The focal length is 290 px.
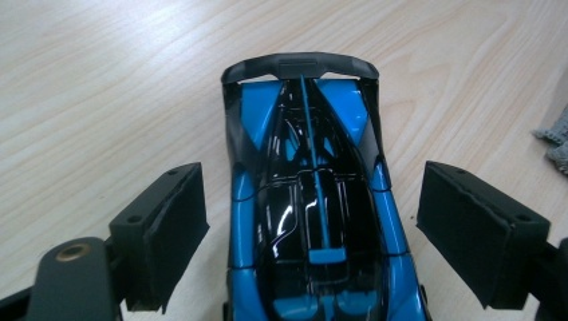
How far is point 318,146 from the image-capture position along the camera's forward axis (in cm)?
10.0

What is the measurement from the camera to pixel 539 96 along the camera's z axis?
0.171 meters

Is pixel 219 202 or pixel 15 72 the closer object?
pixel 219 202

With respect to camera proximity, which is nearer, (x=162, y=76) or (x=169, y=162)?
(x=169, y=162)

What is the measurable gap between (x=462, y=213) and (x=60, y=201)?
15.6 cm

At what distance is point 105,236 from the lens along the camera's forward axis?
0.124 meters

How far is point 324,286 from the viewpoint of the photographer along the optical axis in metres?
0.088

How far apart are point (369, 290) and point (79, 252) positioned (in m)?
0.080

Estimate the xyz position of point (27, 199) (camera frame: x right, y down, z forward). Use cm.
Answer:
(-11.6, 1.8, 13.0)

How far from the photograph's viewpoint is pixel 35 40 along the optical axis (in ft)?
0.571

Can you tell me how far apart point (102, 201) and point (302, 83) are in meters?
0.103

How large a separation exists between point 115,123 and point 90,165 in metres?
0.025

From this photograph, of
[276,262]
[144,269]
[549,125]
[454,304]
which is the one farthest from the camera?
[549,125]

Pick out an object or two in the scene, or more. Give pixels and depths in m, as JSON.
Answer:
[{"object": "blue toy car", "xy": [315, 214], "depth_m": 0.089}]

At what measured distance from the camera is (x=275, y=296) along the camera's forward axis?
9.2 centimetres

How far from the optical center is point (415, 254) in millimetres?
126

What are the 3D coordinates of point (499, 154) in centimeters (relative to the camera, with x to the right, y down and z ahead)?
(11.3, -0.3, 15.1)

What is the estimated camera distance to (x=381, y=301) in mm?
89
